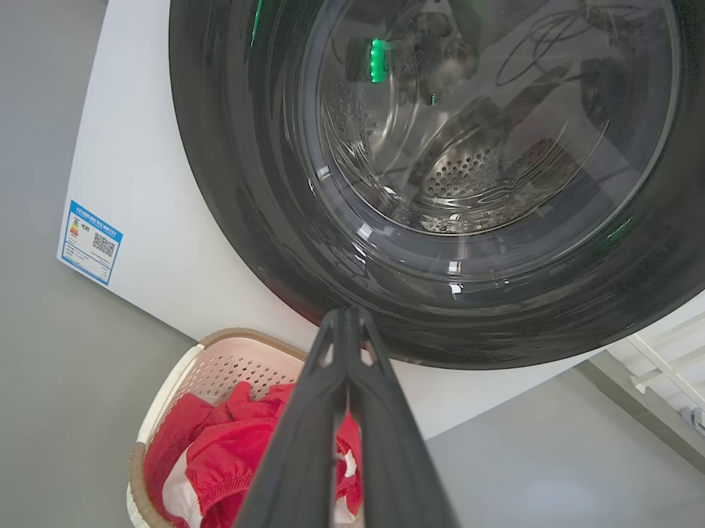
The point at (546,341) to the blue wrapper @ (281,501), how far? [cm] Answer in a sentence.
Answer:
This photo doesn't show any blue wrapper.
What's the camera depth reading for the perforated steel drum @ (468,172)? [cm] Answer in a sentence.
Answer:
In this image, the depth of the perforated steel drum @ (468,172) is roughly 33.4cm.
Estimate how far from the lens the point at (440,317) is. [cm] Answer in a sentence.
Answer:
The distance from the camera to the point at (440,317) comes out to 36.2cm.
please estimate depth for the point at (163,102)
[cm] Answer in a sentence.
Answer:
The point at (163,102) has a depth from the camera of 29.9cm.
